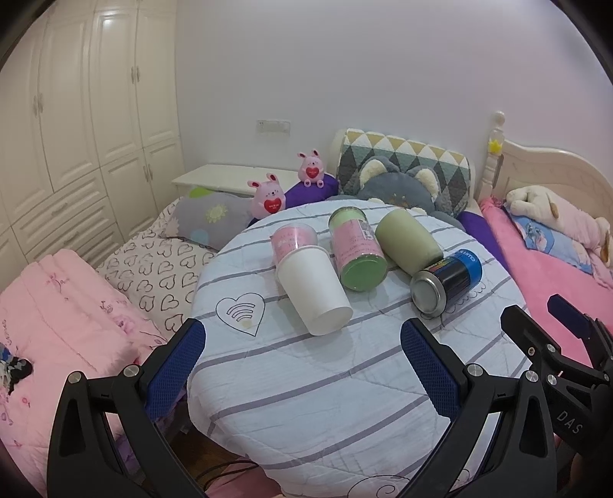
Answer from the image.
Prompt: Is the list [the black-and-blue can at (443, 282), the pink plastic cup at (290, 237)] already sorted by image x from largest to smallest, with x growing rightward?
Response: Yes

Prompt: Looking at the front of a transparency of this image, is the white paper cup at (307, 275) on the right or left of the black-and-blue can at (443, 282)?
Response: Left

